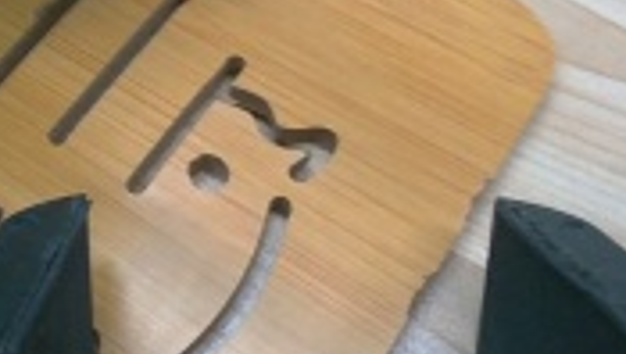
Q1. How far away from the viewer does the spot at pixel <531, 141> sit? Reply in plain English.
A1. Relative to the camera, the spot at pixel <531, 141> sits at a depth of 13 cm.

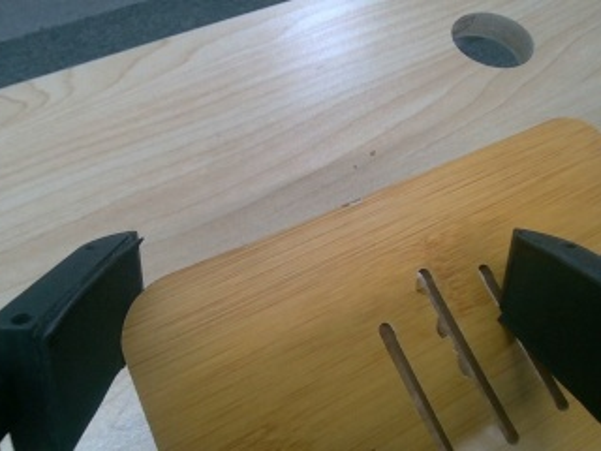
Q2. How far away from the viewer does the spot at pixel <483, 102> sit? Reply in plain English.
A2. Relative to the camera, the spot at pixel <483, 102> sits at a depth of 23 cm.

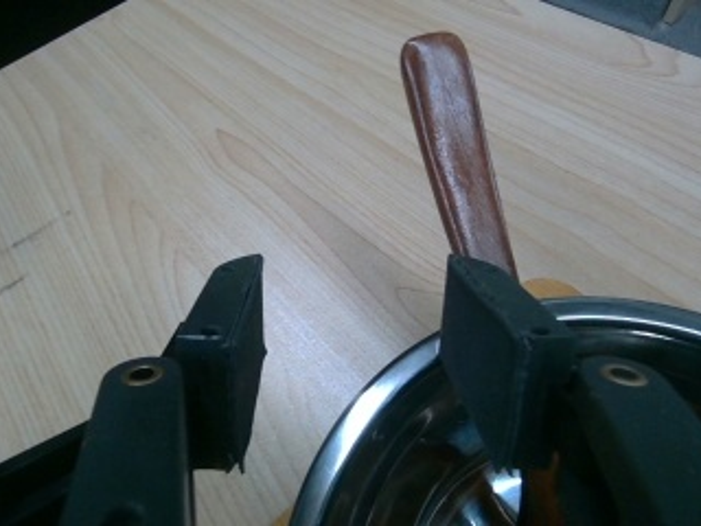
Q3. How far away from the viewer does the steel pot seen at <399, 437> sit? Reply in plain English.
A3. Relative to the camera, the steel pot seen at <399, 437> sits at a depth of 11 cm.

